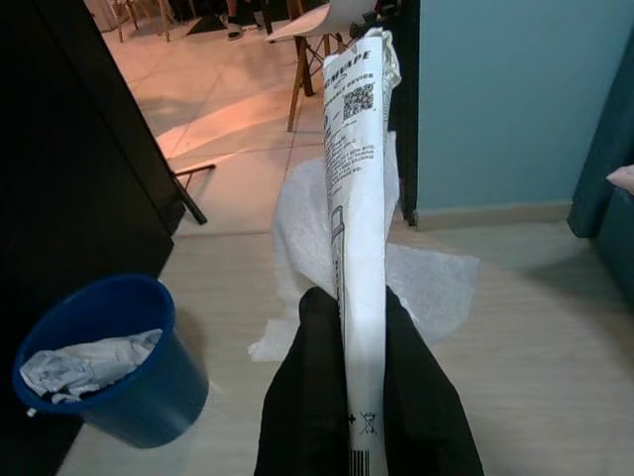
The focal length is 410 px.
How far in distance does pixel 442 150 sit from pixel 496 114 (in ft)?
0.472

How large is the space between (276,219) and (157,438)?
2.782ft

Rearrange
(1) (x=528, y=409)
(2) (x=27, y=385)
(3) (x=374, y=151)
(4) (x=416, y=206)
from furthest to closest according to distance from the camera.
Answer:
1. (4) (x=416, y=206)
2. (1) (x=528, y=409)
3. (2) (x=27, y=385)
4. (3) (x=374, y=151)

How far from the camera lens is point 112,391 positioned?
641 millimetres

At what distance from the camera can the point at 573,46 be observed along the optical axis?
81.8cm

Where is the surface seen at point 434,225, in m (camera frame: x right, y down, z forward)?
(0.321, -0.039, 1.165)

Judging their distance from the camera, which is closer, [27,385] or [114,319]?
[27,385]

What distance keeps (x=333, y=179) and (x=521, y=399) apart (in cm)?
87.9

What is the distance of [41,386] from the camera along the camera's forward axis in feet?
2.239

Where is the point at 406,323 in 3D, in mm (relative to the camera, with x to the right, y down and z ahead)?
(16, 17, 80)

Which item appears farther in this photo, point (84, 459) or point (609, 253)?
point (609, 253)

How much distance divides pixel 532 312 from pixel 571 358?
0.387ft

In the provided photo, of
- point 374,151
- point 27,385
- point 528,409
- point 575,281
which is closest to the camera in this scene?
point 374,151

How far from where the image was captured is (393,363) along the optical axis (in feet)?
0.225

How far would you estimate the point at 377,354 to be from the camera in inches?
2.89

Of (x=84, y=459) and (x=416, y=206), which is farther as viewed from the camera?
(x=416, y=206)

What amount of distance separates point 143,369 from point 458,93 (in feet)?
2.735

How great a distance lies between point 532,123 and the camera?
93.1 centimetres

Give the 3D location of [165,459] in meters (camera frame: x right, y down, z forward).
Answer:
(-0.315, 0.442, 0.810)

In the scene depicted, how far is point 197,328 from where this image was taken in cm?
101.4

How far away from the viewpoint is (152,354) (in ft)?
2.218

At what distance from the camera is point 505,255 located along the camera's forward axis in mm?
1050
